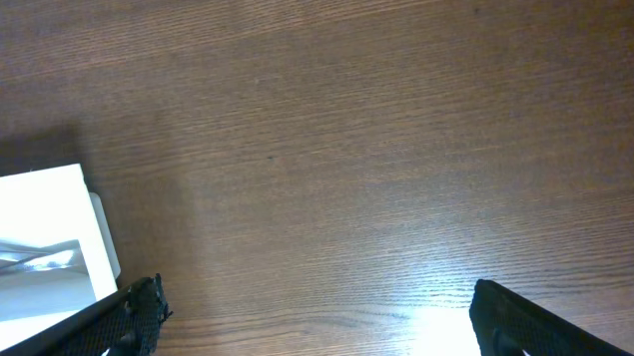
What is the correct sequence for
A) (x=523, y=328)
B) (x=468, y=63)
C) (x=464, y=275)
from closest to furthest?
(x=523, y=328)
(x=468, y=63)
(x=464, y=275)

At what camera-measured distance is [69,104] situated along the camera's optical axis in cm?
29.8

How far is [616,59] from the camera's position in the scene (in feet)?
0.893

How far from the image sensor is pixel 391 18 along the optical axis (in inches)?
10.90

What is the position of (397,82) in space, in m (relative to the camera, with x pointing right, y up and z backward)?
(0.070, 0.084, -0.282)

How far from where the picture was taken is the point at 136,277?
1.032 feet

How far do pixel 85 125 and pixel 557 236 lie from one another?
446 millimetres

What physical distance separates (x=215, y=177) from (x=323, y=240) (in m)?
0.117

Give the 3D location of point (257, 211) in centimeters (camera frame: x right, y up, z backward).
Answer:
(-5.6, -3.1, -30.1)

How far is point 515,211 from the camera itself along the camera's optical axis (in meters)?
0.290

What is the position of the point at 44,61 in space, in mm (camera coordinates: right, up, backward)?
(-252, 108, -294)

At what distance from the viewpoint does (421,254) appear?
0.299 metres

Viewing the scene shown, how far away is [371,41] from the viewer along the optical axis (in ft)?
0.918

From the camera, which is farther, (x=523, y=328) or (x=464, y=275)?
(x=464, y=275)

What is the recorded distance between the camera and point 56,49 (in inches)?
11.53

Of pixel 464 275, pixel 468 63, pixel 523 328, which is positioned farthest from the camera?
pixel 464 275

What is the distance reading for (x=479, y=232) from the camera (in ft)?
0.964

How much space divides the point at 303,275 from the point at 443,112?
196mm

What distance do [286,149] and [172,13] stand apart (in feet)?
0.517

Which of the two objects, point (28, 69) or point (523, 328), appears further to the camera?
point (28, 69)

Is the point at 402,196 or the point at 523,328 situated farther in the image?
the point at 402,196

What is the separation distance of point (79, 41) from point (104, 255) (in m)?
0.196

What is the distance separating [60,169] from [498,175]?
363mm
